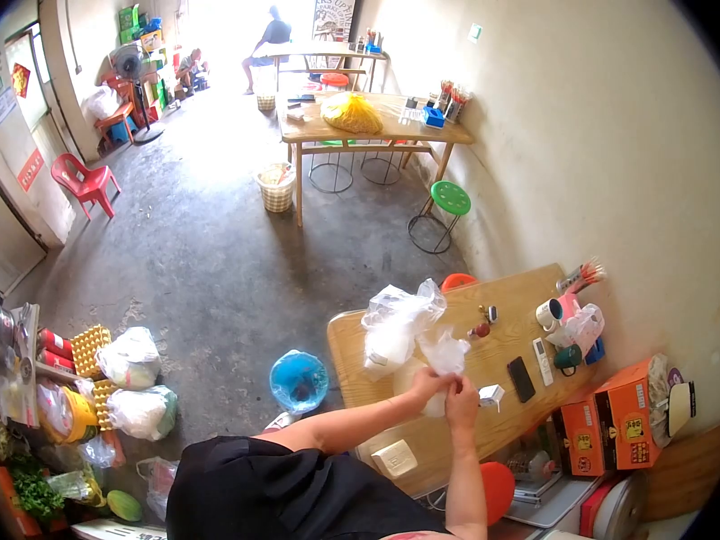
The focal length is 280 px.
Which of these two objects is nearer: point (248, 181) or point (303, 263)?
point (303, 263)

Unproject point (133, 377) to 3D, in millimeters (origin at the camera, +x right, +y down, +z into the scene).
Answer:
(-1127, 541, 963)

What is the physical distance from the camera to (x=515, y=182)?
1.320 m

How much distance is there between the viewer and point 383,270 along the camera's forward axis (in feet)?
5.791

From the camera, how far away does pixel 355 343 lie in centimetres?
79.4

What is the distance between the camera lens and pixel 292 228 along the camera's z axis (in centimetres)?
179.8

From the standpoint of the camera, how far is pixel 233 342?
1.357 metres

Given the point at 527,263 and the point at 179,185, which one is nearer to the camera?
the point at 527,263

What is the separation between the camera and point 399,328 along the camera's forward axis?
2.124ft

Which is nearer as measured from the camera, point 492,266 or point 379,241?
point 492,266

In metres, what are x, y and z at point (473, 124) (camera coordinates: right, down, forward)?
(0.742, -0.937, 1.508)

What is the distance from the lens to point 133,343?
1089 millimetres

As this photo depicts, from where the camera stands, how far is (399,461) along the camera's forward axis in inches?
23.01

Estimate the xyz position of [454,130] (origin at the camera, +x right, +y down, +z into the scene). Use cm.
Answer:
(61.7, -89.2, 154.9)

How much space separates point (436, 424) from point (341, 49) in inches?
117.50

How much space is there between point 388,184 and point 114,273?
2.170m

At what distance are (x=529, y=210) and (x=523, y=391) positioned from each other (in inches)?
38.25

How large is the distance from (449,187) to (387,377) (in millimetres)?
1316

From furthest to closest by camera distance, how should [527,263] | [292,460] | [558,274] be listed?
[527,263] → [558,274] → [292,460]

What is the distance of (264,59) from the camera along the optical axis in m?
2.092

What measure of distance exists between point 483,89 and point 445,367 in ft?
5.384

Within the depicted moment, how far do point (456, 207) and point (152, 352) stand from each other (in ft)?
6.371

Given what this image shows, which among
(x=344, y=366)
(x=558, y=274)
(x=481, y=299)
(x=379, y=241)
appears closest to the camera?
(x=344, y=366)
